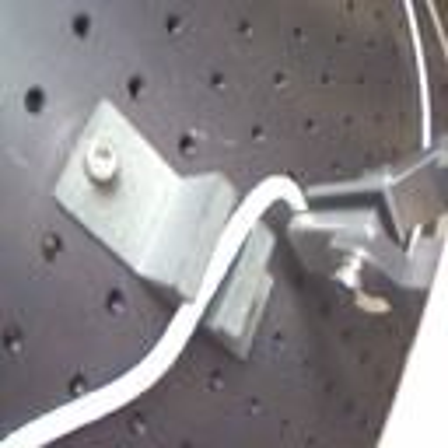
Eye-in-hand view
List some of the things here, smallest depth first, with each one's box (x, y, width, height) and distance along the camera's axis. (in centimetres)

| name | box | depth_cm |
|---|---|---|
| silver screw | [84, 140, 35, 42] | 10.6 |
| silver metal bracket | [52, 102, 224, 258] | 12.0 |

